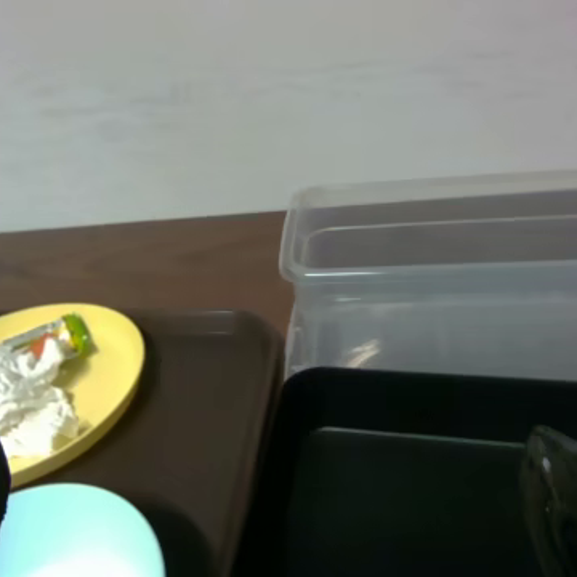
Input: Would the tub at (515, 274) be to the left of the fingers in this picture? Yes or no?
Output: No
Input: Horizontally, is the blue bowl at (74, 537) to the left or right of the gripper in the frame?
Output: left
Input: Would getting the plate at (106, 377) to the blue bowl at (74, 537) involve moving it closer to the camera or farther from the camera?
Output: closer
Input: If the gripper wants to steer clear of the plate at (106, 377), which way should it move laterally?
Output: right
Input: To get to the blue bowl at (74, 537), what vertical direction in the photo does the tub at (515, 274) need to move in?
Output: down
